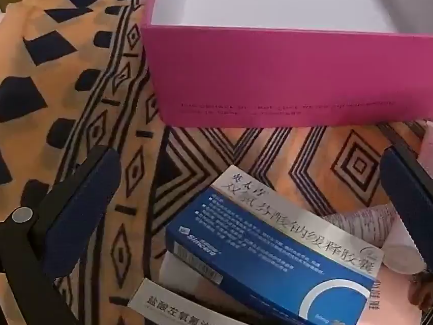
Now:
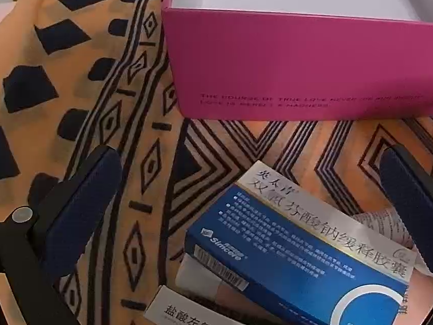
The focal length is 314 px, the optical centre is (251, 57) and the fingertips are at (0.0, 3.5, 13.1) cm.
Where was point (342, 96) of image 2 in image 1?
[316, 103]
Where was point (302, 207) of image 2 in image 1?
[273, 207]
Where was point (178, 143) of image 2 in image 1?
[160, 149]
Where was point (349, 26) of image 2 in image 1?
[326, 39]
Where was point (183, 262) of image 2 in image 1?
[165, 259]
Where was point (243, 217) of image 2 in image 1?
[218, 216]
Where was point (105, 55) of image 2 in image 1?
[91, 66]
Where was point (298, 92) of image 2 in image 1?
[274, 101]
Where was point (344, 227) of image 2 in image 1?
[313, 226]
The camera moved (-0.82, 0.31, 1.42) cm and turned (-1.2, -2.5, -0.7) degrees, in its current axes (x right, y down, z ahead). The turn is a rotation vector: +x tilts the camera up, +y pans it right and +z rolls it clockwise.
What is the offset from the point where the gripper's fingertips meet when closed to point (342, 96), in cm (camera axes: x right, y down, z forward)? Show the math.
Same point in image 1: (316, 103)
Lens distortion: too large to triangulate
Depth by eye ≈ 22.2 cm
Right of the camera ≈ 6.7 cm
Down from the camera ≈ 2.8 cm
Offset = (right, down, depth) - fingertips = (6.7, 2.8, 22.2) - (0.0, 3.5, 13.1) = (6.7, -0.7, 9.1) cm
Between the fingers? no
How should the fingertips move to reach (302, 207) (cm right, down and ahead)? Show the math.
Same point in image 1: (273, 207)
Lens distortion: too large to triangulate
Depth by eye ≈ 14.5 cm
Right of the camera ≈ 2.6 cm
Down from the camera ≈ 7.6 cm
Offset = (right, down, depth) - fingertips = (2.6, 7.6, 14.5) - (0.0, 3.5, 13.1) = (2.6, 4.1, 1.4) cm
Between the fingers? no
